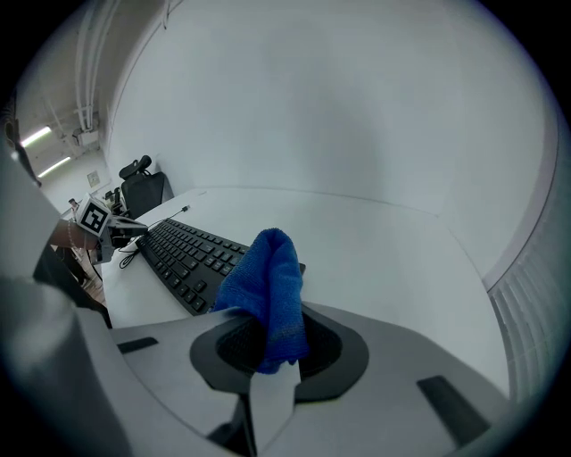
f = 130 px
[request] Is pixel <211, 298> at a shallower depth than the keyboard at <186, 255>?
1. Yes
2. No
[reply] 1
[request] What is the distance between pixel <357, 316> and the keyboard at <186, 255>, measured point to point?
1. 23.4cm
2. 6.3cm
3. 12.2cm
[reply] 1
[request] What's the camera's distance to the cloth at <267, 286>?
1. 9.8cm
2. 15.2cm
[reply] 1
[request] depth of pixel <259, 140> relative to pixel <233, 273>, how much more
1. 117.3cm
2. 75.0cm
3. 48.0cm
4. 30.7cm
[reply] 4
